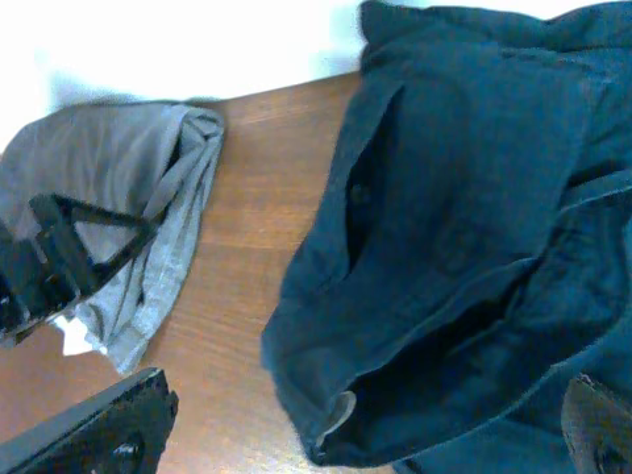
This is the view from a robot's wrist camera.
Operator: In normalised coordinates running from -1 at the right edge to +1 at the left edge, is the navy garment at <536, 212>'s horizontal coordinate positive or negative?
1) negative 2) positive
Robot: 1
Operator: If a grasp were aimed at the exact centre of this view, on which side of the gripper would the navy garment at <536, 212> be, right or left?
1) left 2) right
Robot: 2
